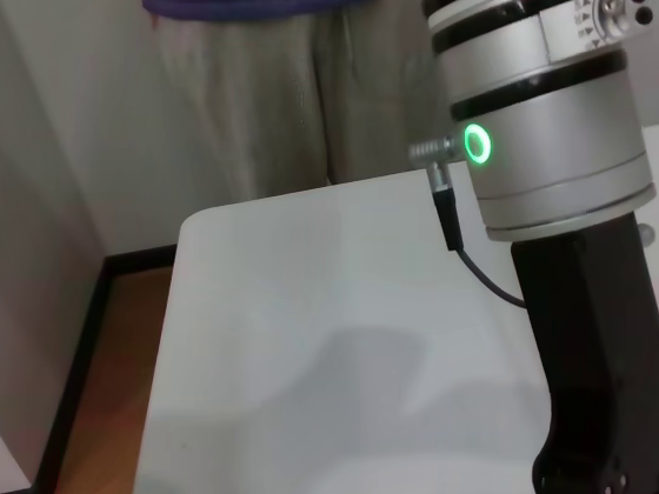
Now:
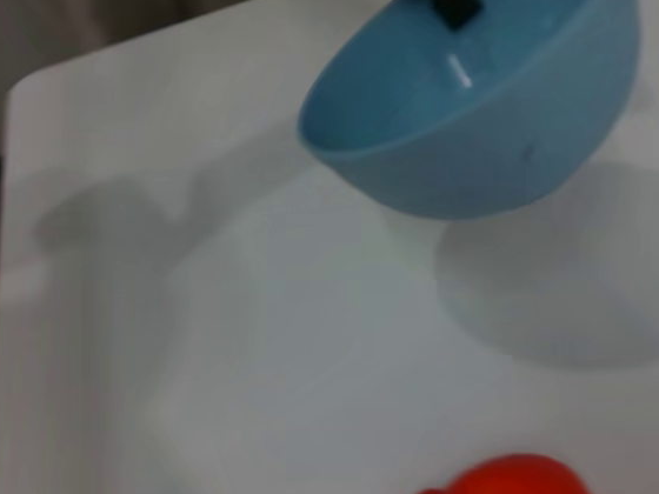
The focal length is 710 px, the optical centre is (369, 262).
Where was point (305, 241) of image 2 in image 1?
[426, 417]
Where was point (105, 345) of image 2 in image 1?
[237, 486]
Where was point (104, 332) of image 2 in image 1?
[237, 473]
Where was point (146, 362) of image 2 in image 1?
out of view
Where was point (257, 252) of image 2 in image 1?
[381, 420]
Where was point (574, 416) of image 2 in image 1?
out of view
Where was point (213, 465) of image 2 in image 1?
out of view
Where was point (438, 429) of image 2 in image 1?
out of view
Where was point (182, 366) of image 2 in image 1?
out of view
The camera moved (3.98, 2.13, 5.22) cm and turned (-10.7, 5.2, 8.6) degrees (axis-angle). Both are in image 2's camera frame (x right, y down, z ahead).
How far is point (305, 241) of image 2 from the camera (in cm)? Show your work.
Same point in image 1: (426, 417)
Lens distortion: small
Without the rotation = (426, 417) rotated by (10.7, -5.2, -8.6) degrees = (373, 277)
Parallax in x = 373 - 305 = 68 px
Pixels from centre = 373 - 369 = 4 px
Depth = (focal length · move right - pixels from centre · move ahead) / parallax = (710 · 3.98 - 4 · 5.22) / 68 = (2825.8 - 20.88) / 68 = 2804.92 / 68 = 41.2 cm
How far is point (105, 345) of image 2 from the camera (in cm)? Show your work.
Same point in image 1: (237, 486)
Lens distortion: small
Without the rotation = (237, 486) rotated by (10.7, -5.2, -8.6) degrees = (201, 371)
Parallax in x = 201 - 105 = 96 px
Pixels from centre = 201 - 369 = -168 px
Depth = (focal length · move right - pixels from centre · move ahead) / parallax = (710 · 3.98 - (-168) · 5.22) / 96 = (2825.8 - (-876.96)) / 96 = 3702.76 / 96 = 38.6 cm
